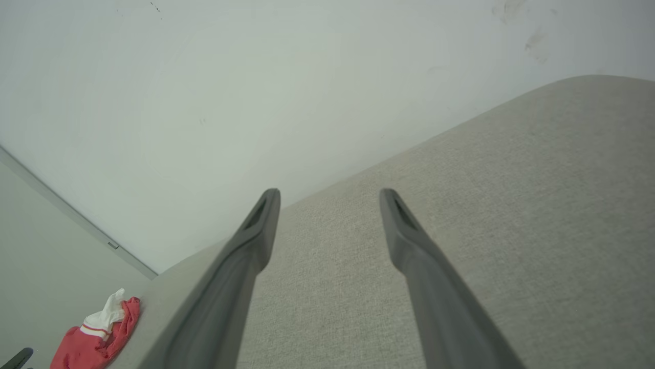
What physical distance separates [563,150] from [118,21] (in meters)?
0.883

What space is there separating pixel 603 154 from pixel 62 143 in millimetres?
1217

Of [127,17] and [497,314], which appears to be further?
[127,17]

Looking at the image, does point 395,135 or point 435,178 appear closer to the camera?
point 435,178

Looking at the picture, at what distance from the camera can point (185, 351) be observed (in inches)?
2.05

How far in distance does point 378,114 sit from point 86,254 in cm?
108.7

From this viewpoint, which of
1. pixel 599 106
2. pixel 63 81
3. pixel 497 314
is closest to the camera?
pixel 497 314

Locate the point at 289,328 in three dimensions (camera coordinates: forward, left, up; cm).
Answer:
(27.2, 4.0, -16.1)

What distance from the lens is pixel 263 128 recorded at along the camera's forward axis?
66.2cm

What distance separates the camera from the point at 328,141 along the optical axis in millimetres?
663

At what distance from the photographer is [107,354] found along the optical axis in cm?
42.2

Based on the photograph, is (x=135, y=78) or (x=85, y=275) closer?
(x=135, y=78)

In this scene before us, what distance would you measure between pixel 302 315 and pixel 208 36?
61.8cm

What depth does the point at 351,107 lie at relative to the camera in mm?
616

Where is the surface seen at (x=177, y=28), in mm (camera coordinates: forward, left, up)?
(565, 345, 356)

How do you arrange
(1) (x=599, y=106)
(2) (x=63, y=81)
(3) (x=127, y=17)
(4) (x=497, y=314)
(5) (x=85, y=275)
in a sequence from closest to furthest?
(4) (x=497, y=314)
(1) (x=599, y=106)
(3) (x=127, y=17)
(2) (x=63, y=81)
(5) (x=85, y=275)

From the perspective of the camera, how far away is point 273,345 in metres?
0.266

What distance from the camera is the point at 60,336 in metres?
0.687

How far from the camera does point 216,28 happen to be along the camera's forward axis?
22.01 inches

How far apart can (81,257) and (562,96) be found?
4.421 feet

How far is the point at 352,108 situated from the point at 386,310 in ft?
1.603

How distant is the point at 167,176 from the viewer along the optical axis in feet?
2.513

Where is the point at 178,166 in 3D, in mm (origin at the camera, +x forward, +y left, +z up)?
(743, 443, 48)
